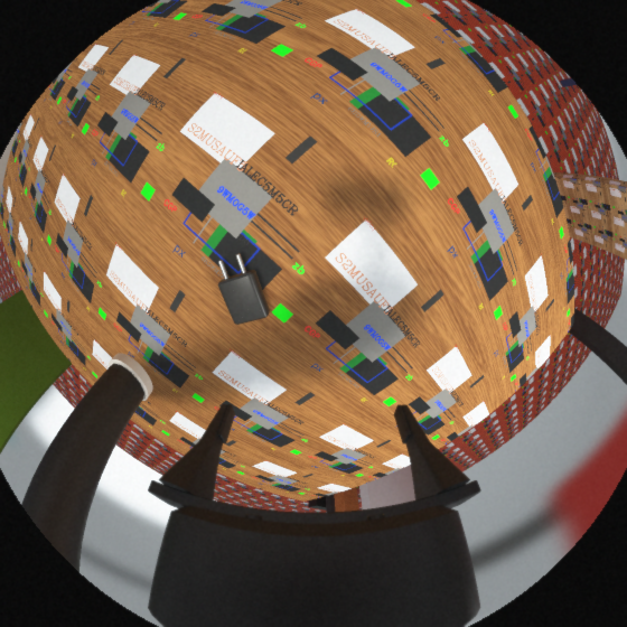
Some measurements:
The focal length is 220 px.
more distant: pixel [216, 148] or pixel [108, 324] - pixel [108, 324]
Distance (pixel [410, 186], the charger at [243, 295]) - 19 cm
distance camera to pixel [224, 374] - 26 cm
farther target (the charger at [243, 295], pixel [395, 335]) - pixel [395, 335]
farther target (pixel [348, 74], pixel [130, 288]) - pixel [130, 288]
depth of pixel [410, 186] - 16 cm
